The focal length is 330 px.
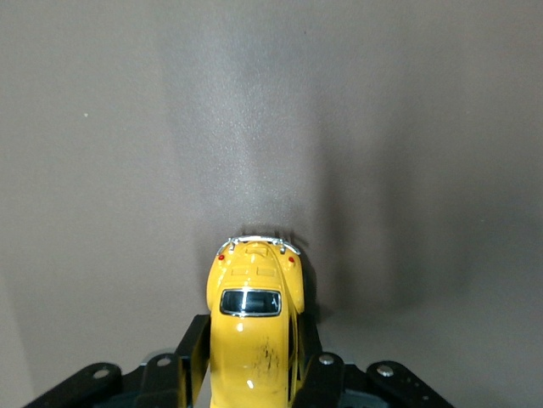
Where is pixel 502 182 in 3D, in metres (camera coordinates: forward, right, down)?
(0.147, 0.103, -0.011)

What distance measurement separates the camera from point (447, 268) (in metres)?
0.157

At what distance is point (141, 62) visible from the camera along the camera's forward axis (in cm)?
15.7

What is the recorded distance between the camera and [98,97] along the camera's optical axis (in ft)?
0.535

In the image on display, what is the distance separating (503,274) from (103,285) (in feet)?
0.673

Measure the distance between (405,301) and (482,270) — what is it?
38 mm

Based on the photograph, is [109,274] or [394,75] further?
[109,274]

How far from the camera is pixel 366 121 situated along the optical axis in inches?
5.89

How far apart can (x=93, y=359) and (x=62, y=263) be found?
6.0cm

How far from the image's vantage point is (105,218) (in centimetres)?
17.4

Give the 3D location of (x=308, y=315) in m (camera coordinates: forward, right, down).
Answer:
(0.157, 0.016, 0.052)

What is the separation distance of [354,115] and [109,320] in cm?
17.2

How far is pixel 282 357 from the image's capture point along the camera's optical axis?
136 mm

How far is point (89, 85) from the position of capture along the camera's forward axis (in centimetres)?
16.3

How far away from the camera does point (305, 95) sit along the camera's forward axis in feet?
0.496

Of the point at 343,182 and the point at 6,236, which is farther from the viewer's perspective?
the point at 6,236

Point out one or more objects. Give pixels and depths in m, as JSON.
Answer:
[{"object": "car", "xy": [255, 289], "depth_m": 0.139}]

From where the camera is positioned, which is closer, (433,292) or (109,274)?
(433,292)
